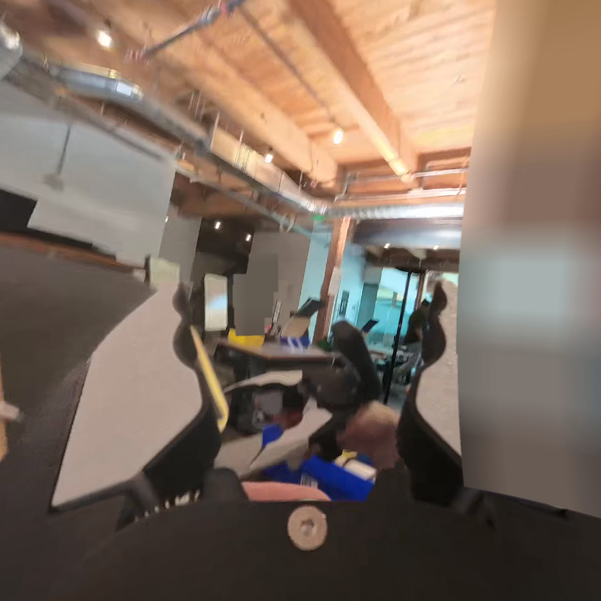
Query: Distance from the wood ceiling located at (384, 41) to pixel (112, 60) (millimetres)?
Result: That's roughly 2869 mm.
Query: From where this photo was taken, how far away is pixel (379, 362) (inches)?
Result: I'd estimate 189 in.
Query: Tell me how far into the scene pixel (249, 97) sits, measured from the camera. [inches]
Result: Around 139 in.
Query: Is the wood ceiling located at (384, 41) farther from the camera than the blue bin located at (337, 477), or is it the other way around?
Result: the wood ceiling
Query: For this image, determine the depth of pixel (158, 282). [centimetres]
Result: I'd estimate 161 cm.
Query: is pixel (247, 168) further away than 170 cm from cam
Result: Yes.
